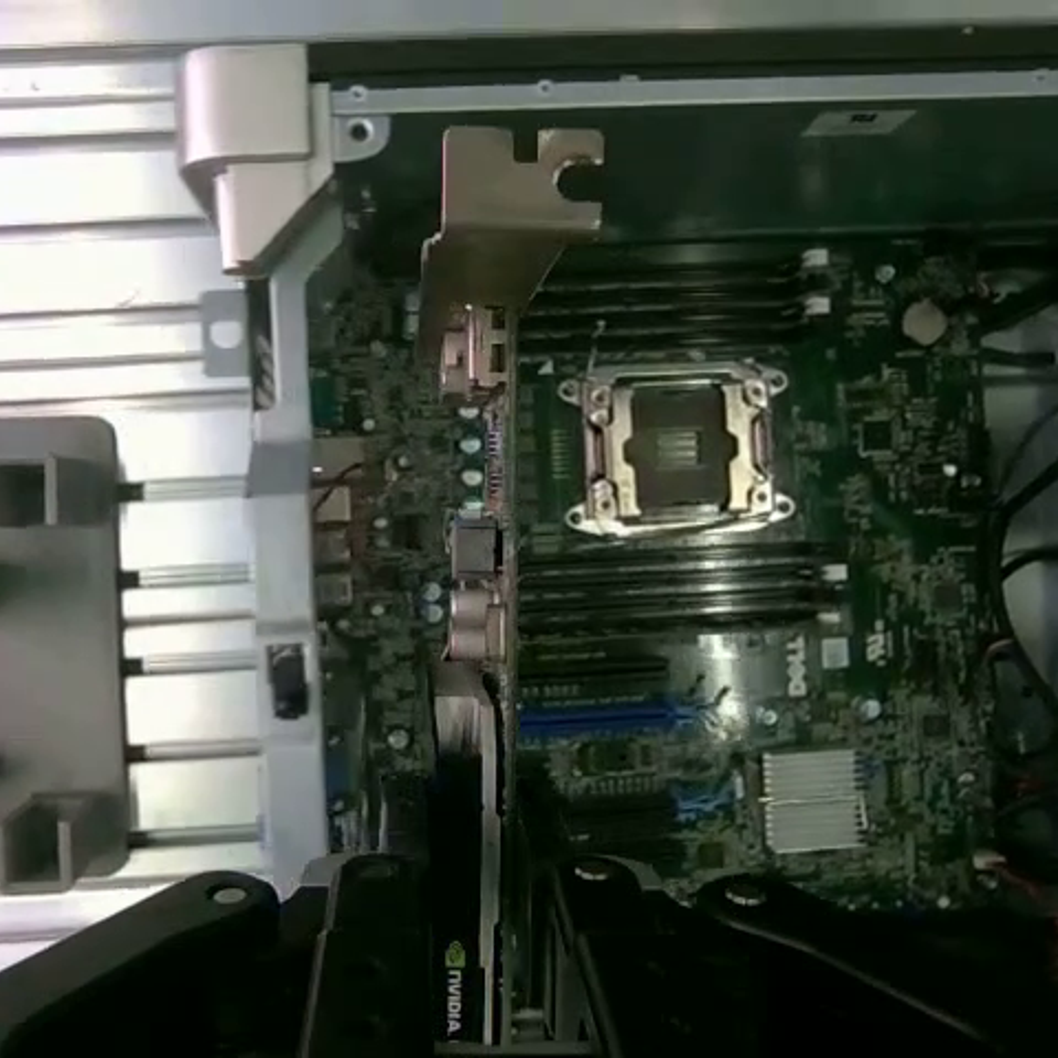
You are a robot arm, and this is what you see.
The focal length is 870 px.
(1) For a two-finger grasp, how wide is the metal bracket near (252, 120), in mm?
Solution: Looks like 41mm.
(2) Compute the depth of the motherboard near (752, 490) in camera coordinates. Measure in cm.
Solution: 37.9cm, roughly.
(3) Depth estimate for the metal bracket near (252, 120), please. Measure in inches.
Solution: That's 9.0in.
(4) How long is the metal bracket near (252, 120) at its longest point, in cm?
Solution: 5.8cm, roughly.
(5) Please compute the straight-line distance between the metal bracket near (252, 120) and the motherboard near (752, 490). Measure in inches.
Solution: Around 10.1in, point to point.
